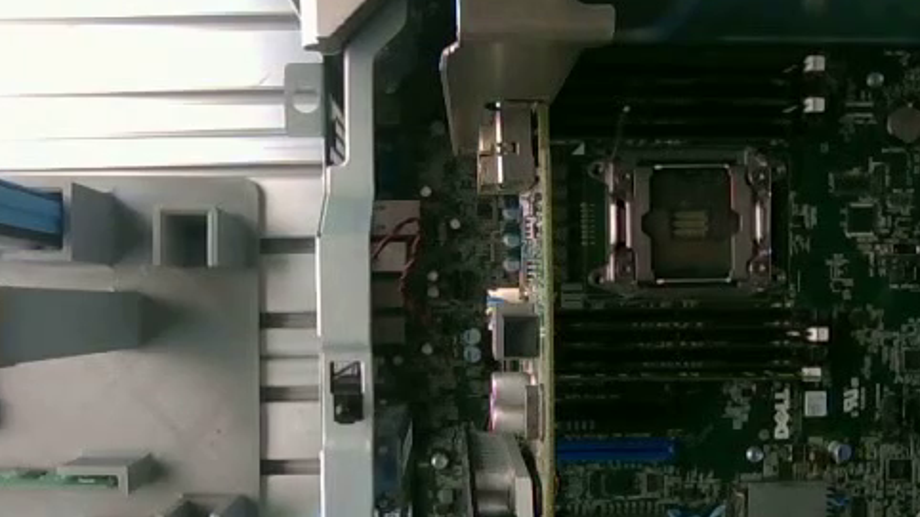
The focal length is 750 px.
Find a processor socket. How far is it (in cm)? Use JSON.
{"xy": [688, 208], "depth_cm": 38.4}
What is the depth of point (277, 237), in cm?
40.1
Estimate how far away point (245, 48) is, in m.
0.398
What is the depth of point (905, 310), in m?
0.393
